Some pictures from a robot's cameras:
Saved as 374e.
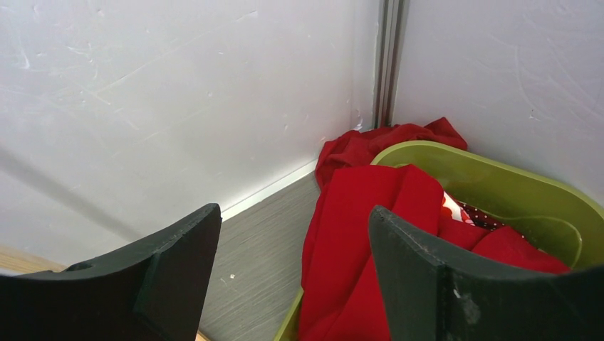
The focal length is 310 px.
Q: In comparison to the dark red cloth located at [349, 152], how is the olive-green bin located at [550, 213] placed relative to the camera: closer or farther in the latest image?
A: closer
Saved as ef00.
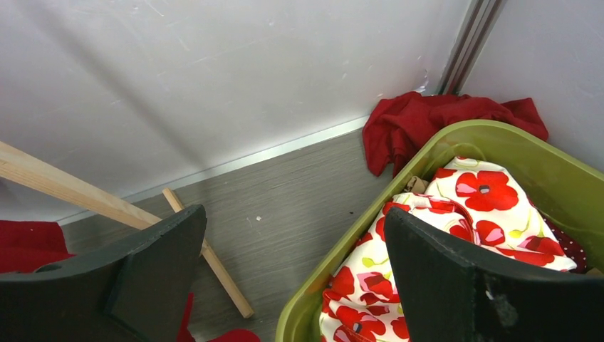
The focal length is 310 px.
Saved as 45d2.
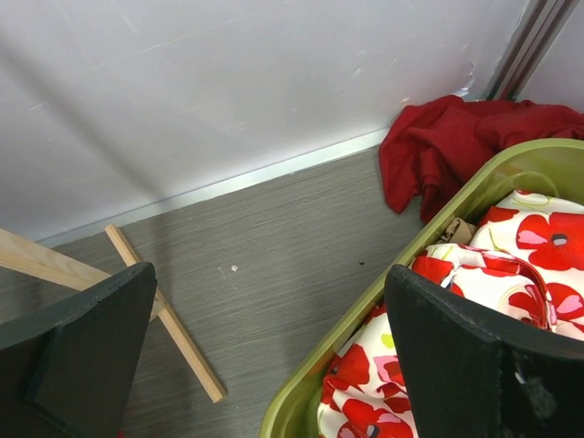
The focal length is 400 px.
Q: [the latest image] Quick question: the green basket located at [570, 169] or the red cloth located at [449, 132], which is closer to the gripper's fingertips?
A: the green basket
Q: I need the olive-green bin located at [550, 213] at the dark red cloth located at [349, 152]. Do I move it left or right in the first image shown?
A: left
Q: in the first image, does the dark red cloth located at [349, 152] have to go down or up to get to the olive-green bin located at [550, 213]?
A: down
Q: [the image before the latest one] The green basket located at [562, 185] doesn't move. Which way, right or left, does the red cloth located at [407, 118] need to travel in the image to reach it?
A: right
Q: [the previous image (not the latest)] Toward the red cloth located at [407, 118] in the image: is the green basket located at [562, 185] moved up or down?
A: up
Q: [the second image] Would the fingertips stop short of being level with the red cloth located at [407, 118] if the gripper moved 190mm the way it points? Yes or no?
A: yes
